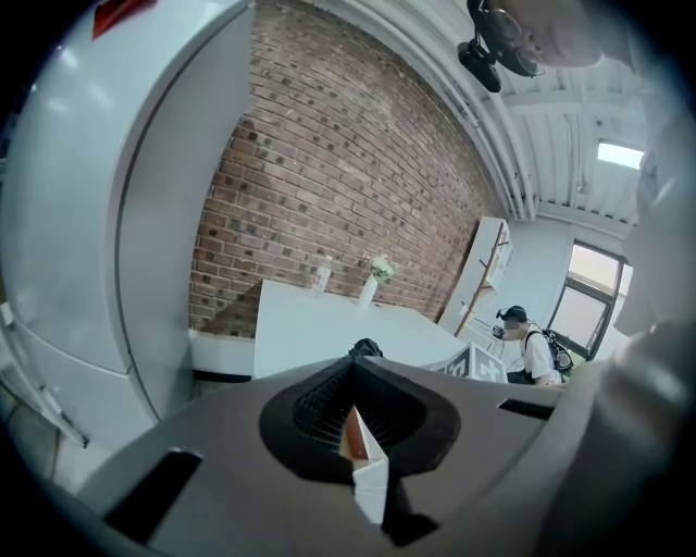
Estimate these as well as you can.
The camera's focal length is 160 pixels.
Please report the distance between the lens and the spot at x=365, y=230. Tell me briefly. The camera is 95.3 cm from the spot at x=365, y=230.
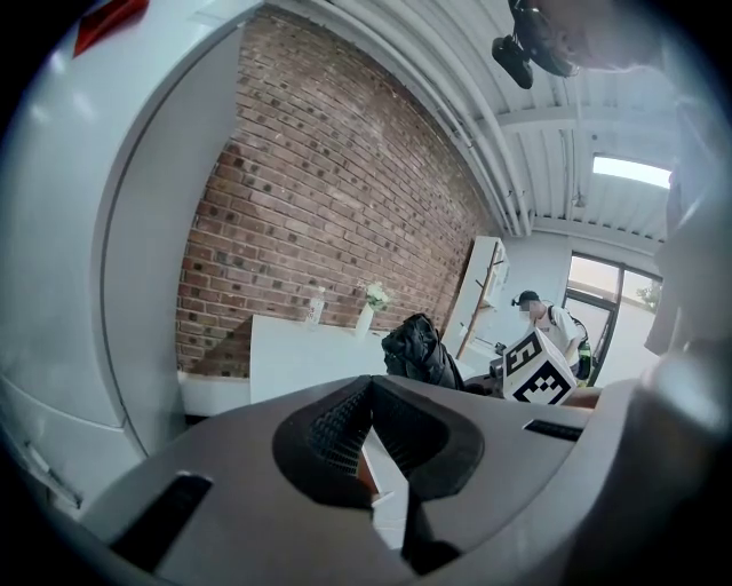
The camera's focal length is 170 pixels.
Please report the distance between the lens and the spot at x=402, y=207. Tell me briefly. The camera is 107.5 cm from the spot at x=402, y=207.
